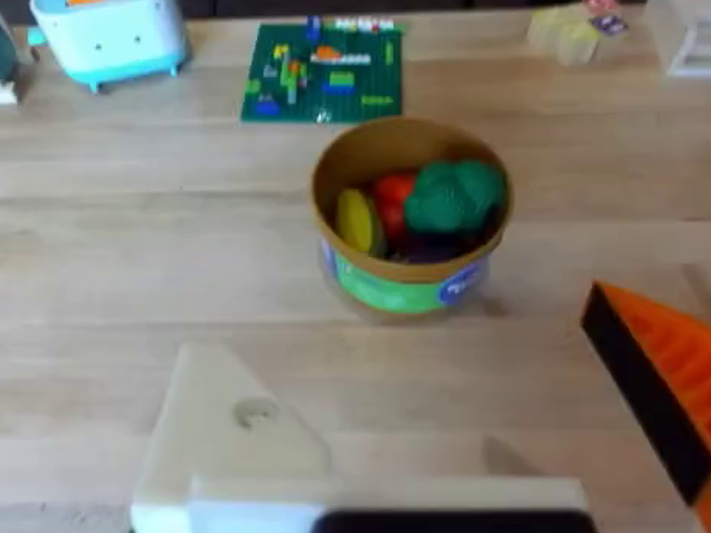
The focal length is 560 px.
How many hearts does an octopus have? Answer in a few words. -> Three hearts
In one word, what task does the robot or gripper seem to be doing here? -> Grasping
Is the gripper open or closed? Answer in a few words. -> It is open.
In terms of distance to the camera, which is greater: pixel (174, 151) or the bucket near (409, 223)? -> pixel (174, 151)
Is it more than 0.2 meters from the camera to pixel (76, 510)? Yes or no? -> yes
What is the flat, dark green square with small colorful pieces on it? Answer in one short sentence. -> It is a toy building-brick baseplate with bricks on it.
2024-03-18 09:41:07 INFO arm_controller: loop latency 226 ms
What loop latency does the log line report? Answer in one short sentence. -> The reported loop latency is 226 ms.
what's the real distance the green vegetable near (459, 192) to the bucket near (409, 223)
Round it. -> 0.04 meters
